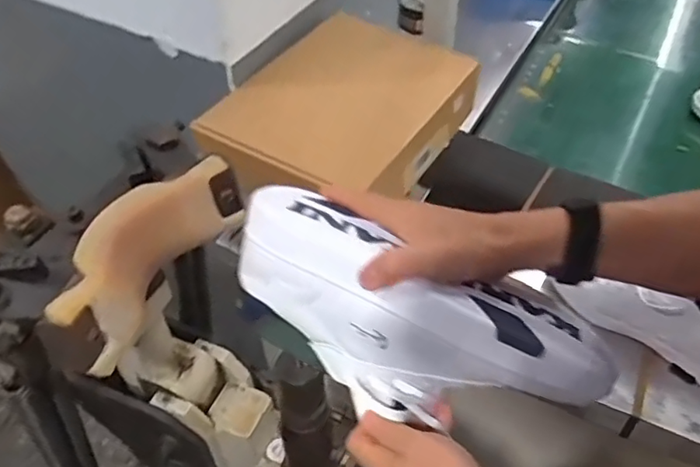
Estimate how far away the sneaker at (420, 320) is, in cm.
45.7
